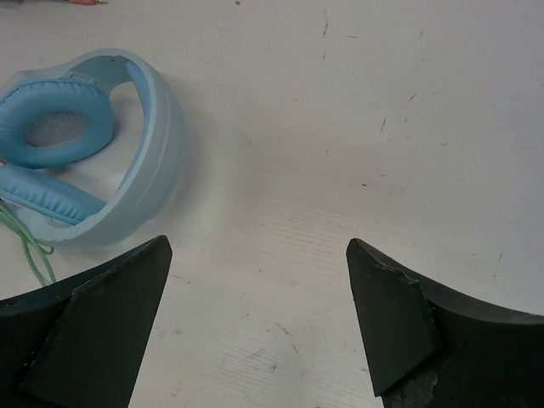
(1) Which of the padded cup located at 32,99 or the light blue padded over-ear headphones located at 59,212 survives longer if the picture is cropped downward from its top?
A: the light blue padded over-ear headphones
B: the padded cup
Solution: A
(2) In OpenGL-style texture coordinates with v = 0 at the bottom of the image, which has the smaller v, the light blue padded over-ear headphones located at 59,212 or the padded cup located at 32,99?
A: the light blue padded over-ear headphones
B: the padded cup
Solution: A
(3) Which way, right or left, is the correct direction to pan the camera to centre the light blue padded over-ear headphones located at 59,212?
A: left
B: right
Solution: A
